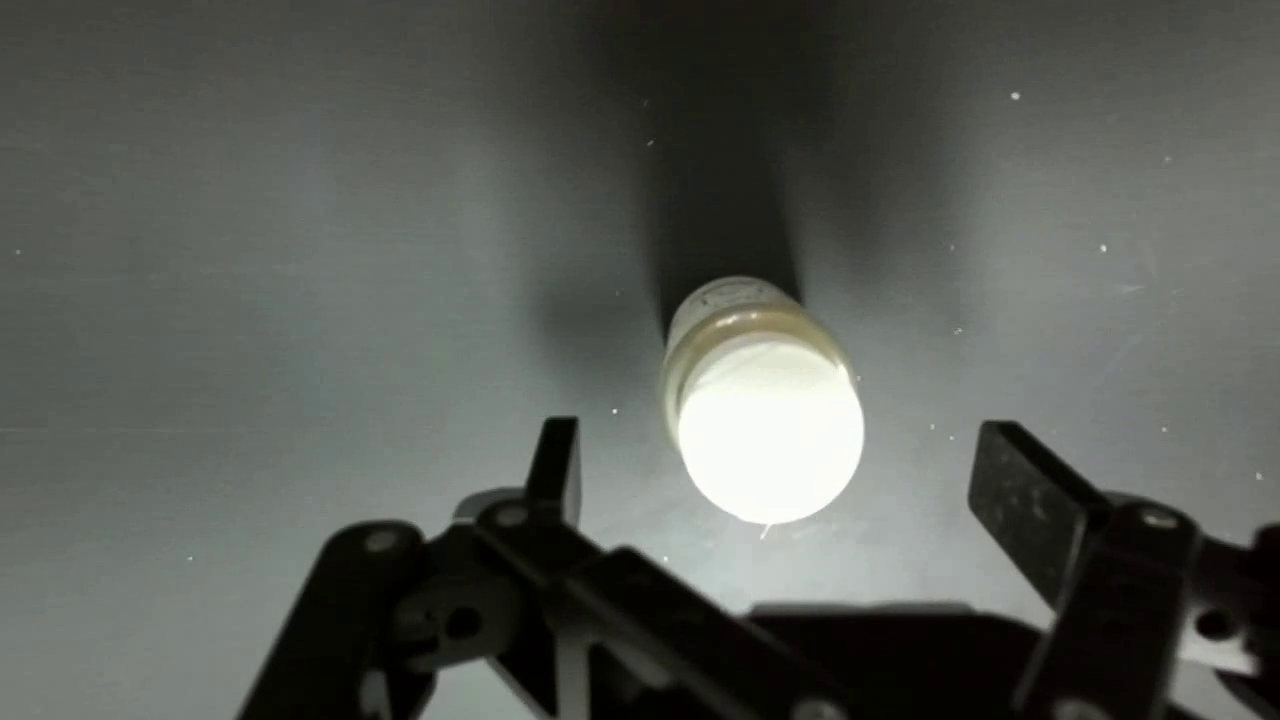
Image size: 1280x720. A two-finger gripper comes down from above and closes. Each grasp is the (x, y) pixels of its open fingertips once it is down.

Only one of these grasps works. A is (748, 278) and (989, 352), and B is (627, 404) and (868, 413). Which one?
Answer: B

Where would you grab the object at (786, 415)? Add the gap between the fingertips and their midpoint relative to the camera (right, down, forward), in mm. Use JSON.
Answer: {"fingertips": [[634, 436], [873, 346]], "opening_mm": 74, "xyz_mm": [32, 8, 213]}

